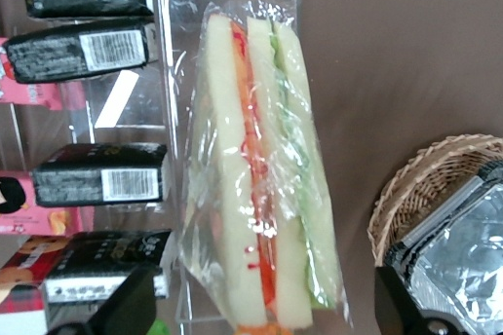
Splitting the image down the middle and listing items per half, on which half's list, left or right, does the plaid biscuit box at pixel (11, 299) appear? Answer: Left.
Which half, top or bottom, does the plaid biscuit box at pixel (11, 299) occupy after the frame is given a three-quarter turn clockwise? Answer: Bottom.
